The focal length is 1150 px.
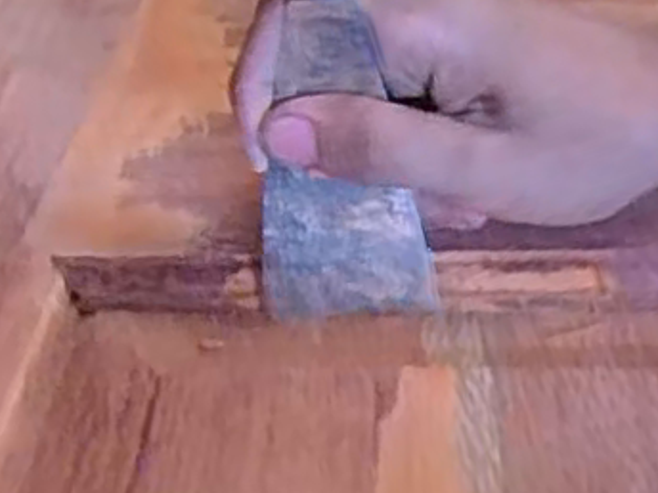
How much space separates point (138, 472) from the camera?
0.289 metres

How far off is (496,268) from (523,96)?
0.061 m

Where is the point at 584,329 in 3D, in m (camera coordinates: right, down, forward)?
(0.071, 0.023, 0.320)

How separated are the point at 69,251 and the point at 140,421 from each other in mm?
67

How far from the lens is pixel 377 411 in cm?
29.5

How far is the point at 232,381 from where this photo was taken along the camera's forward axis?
30.8 centimetres

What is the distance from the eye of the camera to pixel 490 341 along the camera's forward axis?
318 millimetres

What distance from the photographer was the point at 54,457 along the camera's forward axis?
0.993ft

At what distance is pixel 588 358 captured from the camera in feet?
1.007

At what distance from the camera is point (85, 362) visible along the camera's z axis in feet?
1.073

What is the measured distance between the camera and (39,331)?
32.6 centimetres

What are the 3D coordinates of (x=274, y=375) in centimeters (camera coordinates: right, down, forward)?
(-1.4, 3.3, 30.8)

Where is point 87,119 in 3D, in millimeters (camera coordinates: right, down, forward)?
(-83, -45, 399)

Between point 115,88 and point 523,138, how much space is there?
181 mm

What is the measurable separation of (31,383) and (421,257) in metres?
0.111

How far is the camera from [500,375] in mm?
302

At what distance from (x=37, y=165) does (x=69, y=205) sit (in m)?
0.027
